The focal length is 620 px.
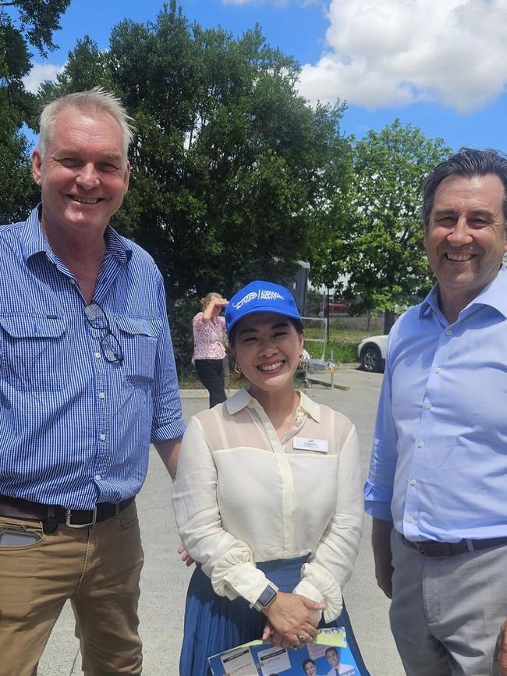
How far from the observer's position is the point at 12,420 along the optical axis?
1.99 metres

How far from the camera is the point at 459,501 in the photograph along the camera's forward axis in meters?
1.96

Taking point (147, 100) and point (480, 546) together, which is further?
point (147, 100)

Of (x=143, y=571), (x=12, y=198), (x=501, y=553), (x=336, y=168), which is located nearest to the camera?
(x=501, y=553)

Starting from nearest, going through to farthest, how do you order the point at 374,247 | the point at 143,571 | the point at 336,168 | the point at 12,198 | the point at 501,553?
the point at 501,553
the point at 143,571
the point at 12,198
the point at 336,168
the point at 374,247

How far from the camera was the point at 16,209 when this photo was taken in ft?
41.7

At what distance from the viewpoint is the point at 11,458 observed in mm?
1964

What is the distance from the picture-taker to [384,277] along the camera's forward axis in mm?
27219

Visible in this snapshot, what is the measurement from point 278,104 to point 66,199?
1243cm

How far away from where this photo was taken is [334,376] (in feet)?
55.0

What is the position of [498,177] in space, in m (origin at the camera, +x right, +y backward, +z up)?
(0.82, -2.08, 0.54)

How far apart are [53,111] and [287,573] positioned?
1.76 metres

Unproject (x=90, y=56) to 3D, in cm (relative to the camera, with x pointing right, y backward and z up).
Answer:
(-346, -1317, 596)

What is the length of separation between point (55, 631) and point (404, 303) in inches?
966

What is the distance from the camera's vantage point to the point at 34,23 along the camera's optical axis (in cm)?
1383

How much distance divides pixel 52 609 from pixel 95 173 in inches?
59.5

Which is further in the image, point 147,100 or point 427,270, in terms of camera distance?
point 427,270

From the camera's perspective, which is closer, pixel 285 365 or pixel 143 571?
pixel 285 365

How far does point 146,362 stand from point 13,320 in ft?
1.67

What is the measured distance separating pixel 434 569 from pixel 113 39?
1388 cm

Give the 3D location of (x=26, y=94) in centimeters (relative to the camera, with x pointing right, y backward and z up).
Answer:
(-506, -1384, 541)

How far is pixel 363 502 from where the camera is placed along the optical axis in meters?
2.14

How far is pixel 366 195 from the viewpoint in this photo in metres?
27.4
